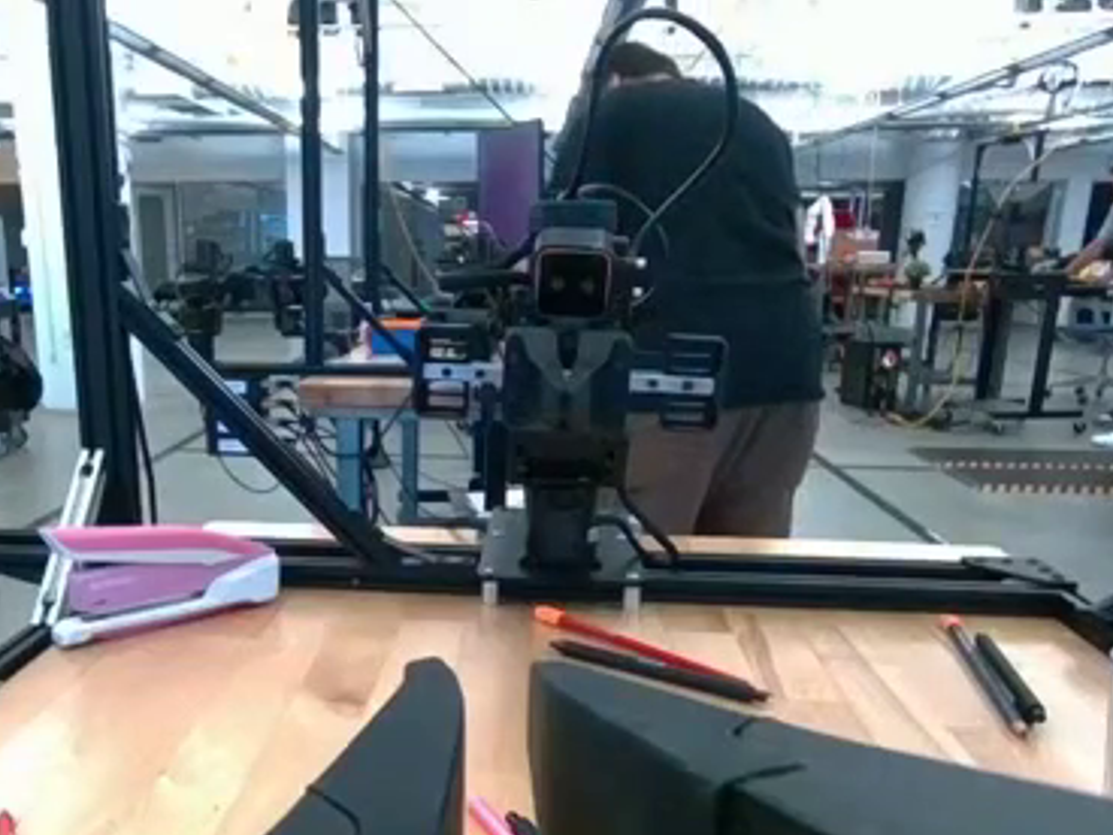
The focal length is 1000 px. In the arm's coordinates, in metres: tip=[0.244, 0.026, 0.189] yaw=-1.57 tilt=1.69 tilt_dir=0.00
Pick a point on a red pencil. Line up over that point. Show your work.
Red pencil: pixel (7, 824)
Going straight down, the gripper lands: below the image
Gap right in the image: about -0.202 m
Gap up in the image: about 0.313 m
Image right, in the arm's axes = (cos(yaw), sin(yaw)) = (cos(-1.57), sin(-1.57)) = (0.001, -1.000)
Image up, in the arm's axes = (-sin(yaw), cos(yaw)) = (1.000, 0.001)
Move = gap right * image right + gap up * image up = -0.202 * (0.001, -1.000) + 0.313 * (1.000, 0.001) = (0.313, 0.202) m
New position = tip + move = (0.244, 0.026) + (0.313, 0.202) = (0.557, 0.228) m
Distance to move = sqrt(0.313^2 + 0.202^2) = 0.373 m
Lined up to begin with (within 0.02 m)? 0.373 >= 0.02, so no
